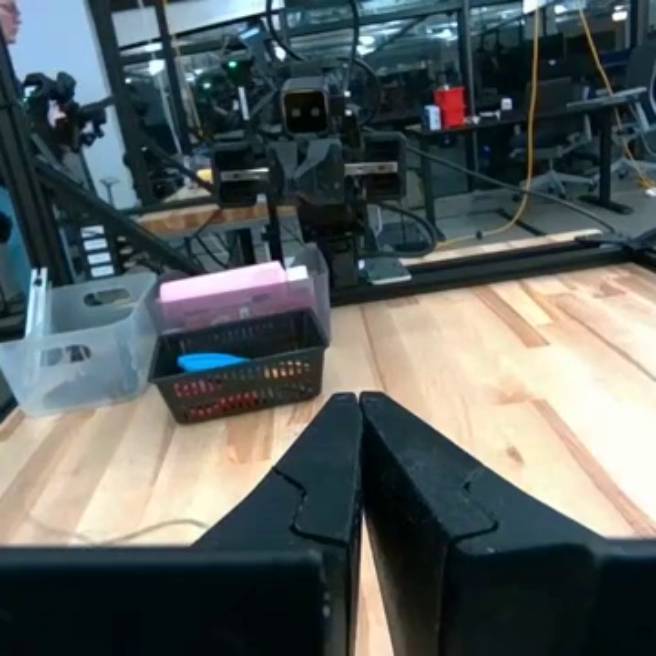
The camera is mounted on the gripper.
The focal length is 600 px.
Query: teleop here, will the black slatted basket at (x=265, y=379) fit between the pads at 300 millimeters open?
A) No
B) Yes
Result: B
